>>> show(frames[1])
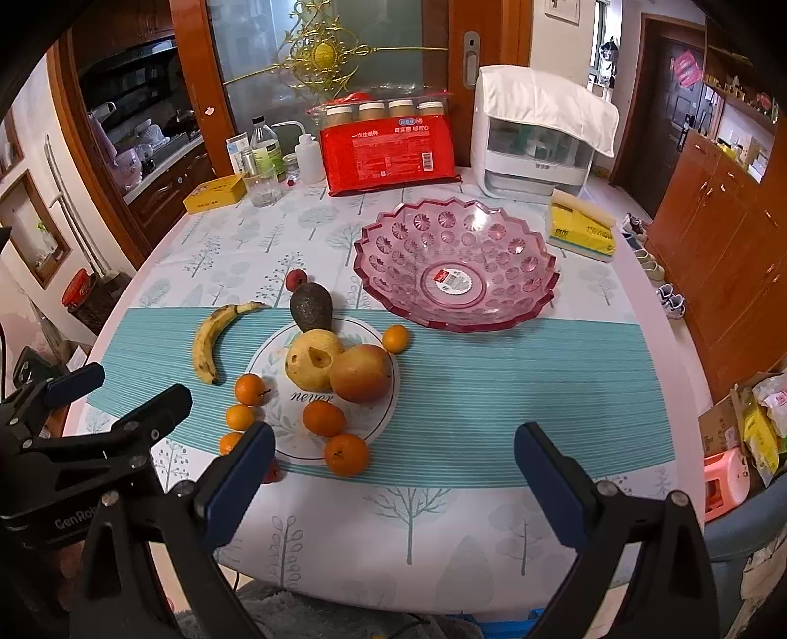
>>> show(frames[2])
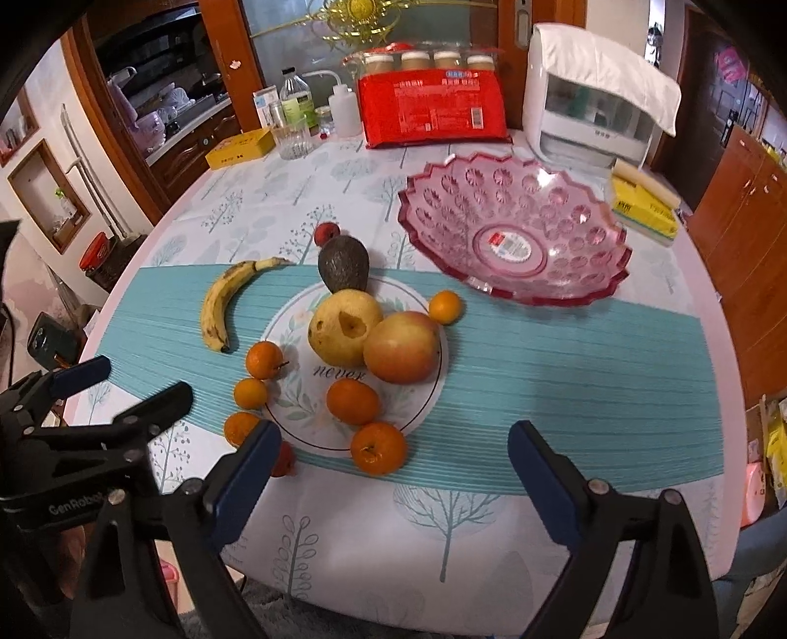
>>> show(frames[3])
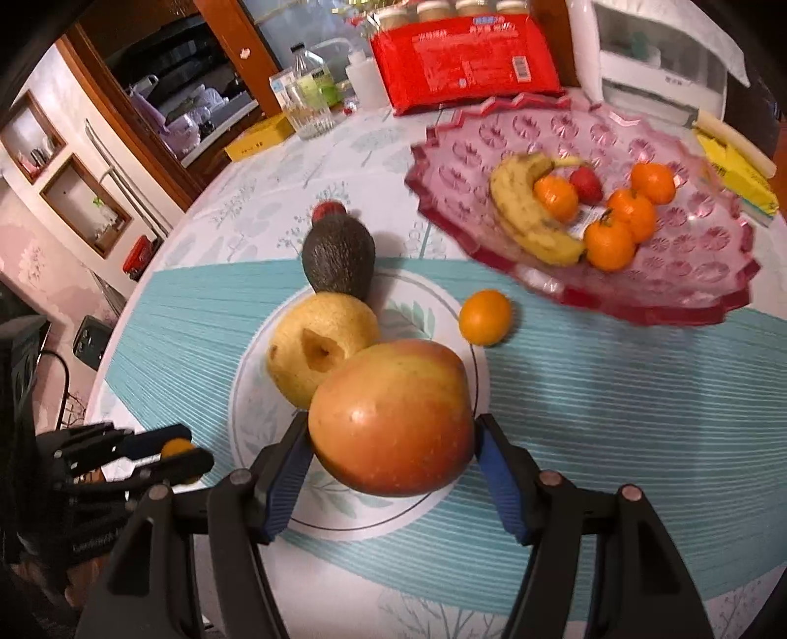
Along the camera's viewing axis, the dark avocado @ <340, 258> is 19.8 cm out.
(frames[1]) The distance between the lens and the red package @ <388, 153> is 54.5 cm.
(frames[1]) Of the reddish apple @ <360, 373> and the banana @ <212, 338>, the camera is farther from the banana.
